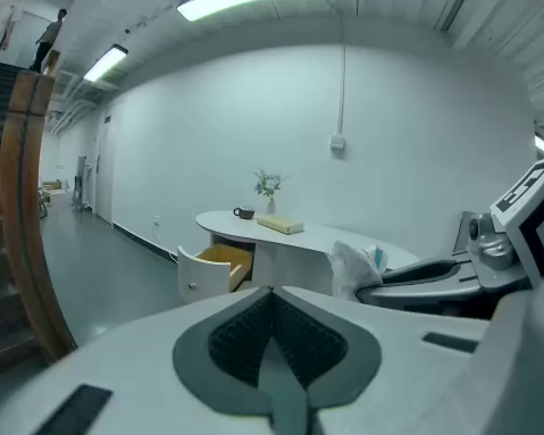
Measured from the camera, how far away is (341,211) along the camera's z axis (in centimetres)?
112.1

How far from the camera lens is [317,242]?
2.550 feet

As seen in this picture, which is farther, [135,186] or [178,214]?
[135,186]

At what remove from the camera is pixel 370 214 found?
1.06 meters

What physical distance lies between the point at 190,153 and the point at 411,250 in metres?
1.97

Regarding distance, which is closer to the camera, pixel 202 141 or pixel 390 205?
pixel 390 205

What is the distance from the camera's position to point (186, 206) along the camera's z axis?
1523 millimetres

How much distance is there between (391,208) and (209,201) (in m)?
1.41

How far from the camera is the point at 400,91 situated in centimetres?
87.5

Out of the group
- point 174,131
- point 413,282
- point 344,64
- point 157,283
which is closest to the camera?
point 413,282

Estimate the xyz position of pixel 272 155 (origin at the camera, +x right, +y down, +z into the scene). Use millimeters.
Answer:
(1, -462, 1214)

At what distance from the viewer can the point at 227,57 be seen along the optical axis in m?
1.22

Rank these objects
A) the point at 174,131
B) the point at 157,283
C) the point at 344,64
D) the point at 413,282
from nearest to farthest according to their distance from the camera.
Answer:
1. the point at 413,282
2. the point at 344,64
3. the point at 157,283
4. the point at 174,131

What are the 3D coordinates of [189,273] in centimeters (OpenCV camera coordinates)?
(-30.5, 20.9, 58.5)

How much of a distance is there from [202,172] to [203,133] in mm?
358

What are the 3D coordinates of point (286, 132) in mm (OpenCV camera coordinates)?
(110, -620, 1158)

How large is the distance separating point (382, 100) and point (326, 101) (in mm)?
402

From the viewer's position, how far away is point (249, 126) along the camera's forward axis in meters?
1.24

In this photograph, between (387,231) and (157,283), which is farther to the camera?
(157,283)

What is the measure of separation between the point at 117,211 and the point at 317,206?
271.7cm

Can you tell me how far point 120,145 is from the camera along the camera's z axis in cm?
184.9

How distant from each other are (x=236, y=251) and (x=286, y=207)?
52.6 cm

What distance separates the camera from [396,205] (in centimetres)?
100.3
